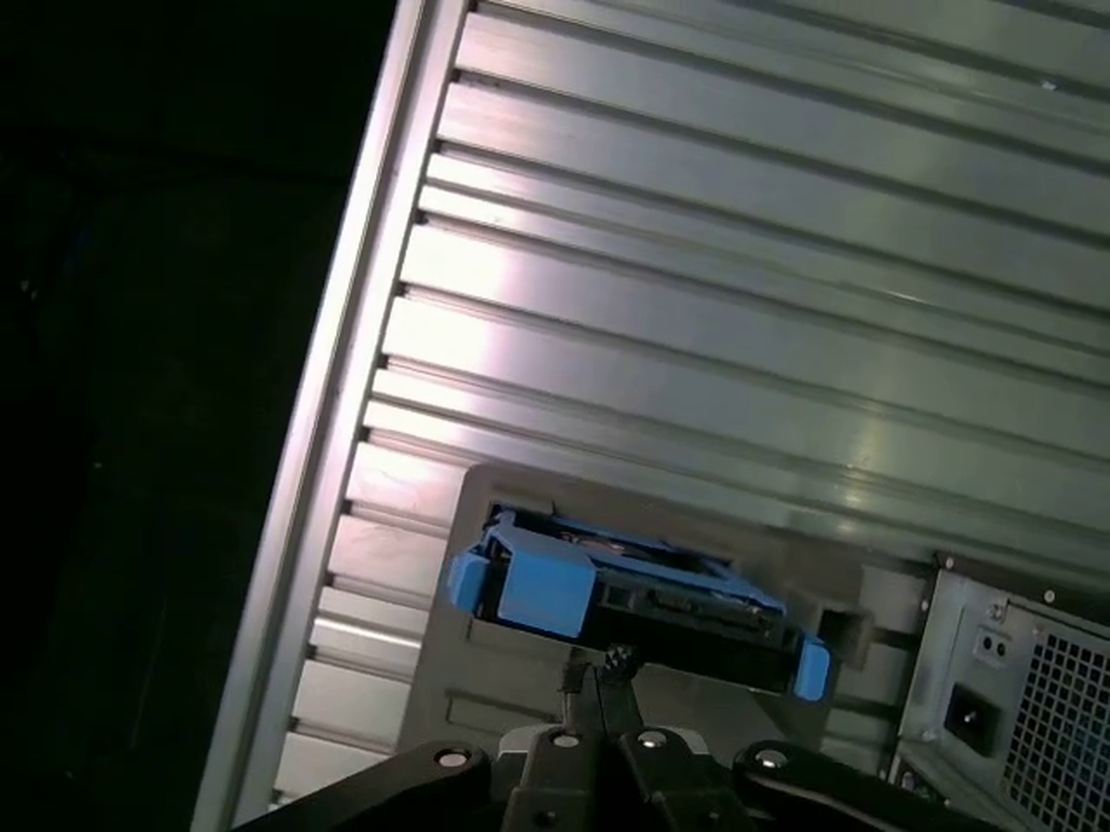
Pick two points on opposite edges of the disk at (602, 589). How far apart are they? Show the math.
Physical size ≈ 11.3 cm
Endpoints: (461, 552), (828, 649)
Size in pixels = √((828 − 461)² + (649 − 552)²) = 380 px
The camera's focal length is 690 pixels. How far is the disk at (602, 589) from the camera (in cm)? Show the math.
Distance from the camera = focal length × physical size ÷ size in pixels = 690 × 11.3 ÷ 380 = 20.5 cm
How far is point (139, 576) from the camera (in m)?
1.148
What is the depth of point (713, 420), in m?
0.367
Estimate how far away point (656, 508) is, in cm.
36.2
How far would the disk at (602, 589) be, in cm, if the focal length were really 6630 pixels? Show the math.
Distance from the camera = focal length × physical size ÷ size in pixels = 6630 × 11.3 ÷ 380 = 197.2 cm
